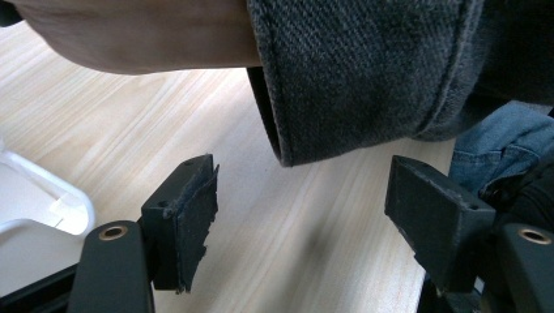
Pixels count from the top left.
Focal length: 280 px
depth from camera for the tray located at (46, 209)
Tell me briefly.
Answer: The tray located at (46, 209) sits 185 mm from the camera.
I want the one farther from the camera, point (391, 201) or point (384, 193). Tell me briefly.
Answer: When point (391, 201) and point (384, 193) are compared by camera distance, the farther is point (384, 193).
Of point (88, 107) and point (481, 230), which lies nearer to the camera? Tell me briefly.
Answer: Between point (88, 107) and point (481, 230), the one more in the foreground is point (481, 230).
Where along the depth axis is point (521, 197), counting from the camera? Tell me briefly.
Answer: The z-distance from the camera to point (521, 197) is 239 mm.
